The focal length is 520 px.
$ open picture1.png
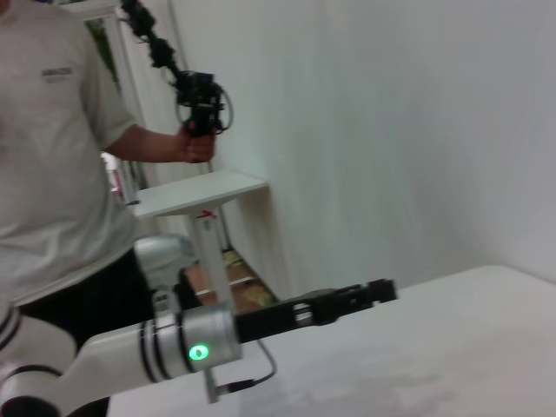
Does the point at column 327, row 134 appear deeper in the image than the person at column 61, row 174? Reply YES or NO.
YES

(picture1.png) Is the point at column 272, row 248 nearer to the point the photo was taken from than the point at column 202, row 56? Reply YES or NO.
YES

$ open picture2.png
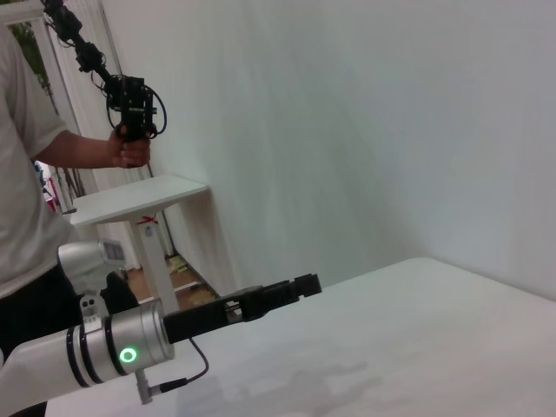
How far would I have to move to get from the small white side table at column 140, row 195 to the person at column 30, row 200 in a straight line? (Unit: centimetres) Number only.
101.1

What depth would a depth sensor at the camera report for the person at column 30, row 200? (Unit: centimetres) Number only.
102.6

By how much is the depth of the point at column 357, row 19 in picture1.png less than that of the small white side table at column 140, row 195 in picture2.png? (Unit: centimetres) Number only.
99.3

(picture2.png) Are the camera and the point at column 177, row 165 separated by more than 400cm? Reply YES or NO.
NO

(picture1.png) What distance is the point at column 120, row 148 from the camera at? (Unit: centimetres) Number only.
113.2

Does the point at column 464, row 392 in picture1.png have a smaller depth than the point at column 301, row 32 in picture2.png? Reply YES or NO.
YES

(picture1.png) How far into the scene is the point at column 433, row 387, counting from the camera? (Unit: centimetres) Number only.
53.4

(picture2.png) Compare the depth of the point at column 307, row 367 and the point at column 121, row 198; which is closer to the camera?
point at column 307, row 367

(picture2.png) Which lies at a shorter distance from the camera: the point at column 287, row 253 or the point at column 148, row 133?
point at column 148, row 133

